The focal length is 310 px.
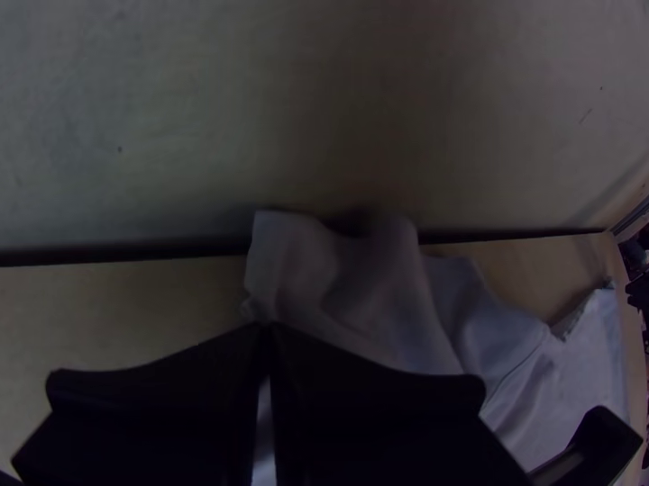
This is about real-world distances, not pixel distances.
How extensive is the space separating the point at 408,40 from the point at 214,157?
0.084 metres

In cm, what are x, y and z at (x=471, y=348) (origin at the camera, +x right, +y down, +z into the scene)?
(8.9, 6.0, 16.1)

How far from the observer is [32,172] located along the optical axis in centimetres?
7.9

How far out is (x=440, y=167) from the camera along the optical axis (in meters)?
0.155

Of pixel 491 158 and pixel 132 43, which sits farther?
pixel 491 158

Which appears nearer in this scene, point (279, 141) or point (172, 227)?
point (279, 141)

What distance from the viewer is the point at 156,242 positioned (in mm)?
145

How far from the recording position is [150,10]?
0.179ft

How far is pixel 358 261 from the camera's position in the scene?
153mm

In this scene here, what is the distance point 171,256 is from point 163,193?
4.4cm

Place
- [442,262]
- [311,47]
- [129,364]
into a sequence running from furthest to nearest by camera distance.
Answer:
[442,262] → [129,364] → [311,47]

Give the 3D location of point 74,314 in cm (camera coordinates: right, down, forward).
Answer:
(-11.4, 3.4, 10.7)

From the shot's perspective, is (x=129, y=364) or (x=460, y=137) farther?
(x=460, y=137)

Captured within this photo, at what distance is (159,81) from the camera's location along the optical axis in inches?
2.96

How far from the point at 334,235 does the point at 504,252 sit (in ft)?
0.587

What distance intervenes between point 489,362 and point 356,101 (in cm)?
16.2

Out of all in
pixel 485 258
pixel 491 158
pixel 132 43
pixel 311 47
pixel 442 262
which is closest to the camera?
pixel 132 43

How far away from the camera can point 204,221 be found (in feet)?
0.467

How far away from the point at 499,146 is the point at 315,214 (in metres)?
0.114

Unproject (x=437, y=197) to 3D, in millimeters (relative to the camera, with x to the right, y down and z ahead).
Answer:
(70, -27, 181)

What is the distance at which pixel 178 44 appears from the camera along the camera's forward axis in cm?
6.7

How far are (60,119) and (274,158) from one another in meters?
0.083

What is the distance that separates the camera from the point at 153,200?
0.119 m
